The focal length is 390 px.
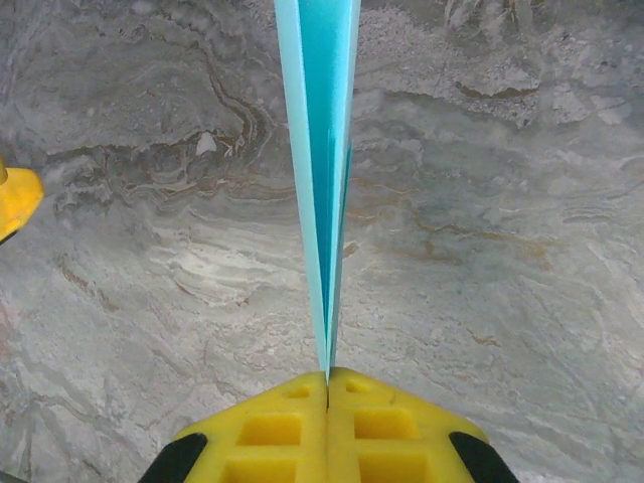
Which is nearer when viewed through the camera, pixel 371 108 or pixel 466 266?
pixel 466 266

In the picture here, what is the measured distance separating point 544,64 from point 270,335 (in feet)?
0.71

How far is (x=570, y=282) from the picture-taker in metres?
0.17

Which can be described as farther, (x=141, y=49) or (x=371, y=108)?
(x=141, y=49)

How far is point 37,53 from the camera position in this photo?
47.2 cm

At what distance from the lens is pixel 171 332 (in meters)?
0.30

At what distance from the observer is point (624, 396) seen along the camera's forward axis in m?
0.16

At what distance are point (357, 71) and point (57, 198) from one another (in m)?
0.35

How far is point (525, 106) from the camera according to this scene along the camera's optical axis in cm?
19.2

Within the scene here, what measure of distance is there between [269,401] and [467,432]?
0.118 feet

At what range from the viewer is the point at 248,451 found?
60 millimetres

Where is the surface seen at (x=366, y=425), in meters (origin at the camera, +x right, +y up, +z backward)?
(0.008, -0.034, -0.072)

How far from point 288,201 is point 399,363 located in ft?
0.40

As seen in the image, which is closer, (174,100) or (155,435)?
(155,435)

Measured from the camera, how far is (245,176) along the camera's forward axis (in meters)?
0.28

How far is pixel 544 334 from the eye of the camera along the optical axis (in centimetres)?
17.8

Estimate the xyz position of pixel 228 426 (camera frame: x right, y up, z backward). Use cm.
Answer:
(-1.6, -3.1, -6.7)

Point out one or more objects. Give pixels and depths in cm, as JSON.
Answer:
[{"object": "paper plane", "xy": [322, 151], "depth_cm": 8.1}]
